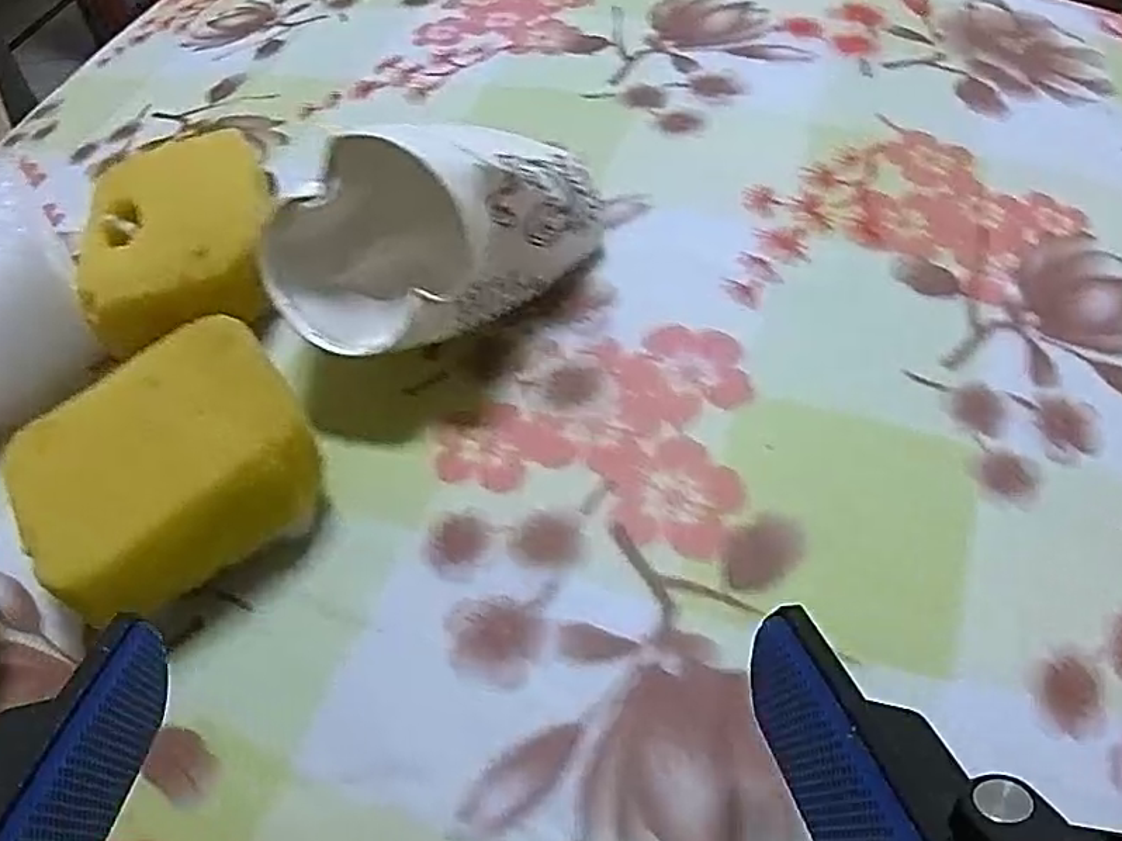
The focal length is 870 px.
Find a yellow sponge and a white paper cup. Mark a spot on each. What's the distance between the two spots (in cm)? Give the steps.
Yellow sponge: pixel (184, 457), depth ~ 17.1 cm
White paper cup: pixel (411, 235), depth ~ 18.3 cm
Difference in the image plane ~ 6.5 cm
Depth difference = 18.3 - 17.1 = 1.2 cm
Straight-line distance = sqrt(difference in the image plane**2 + depth difference**2) = sqrt(6.5**2 + 1.2**2) = 6.6 cm
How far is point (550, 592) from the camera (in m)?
0.169
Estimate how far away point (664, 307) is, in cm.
21.0
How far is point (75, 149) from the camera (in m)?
0.334
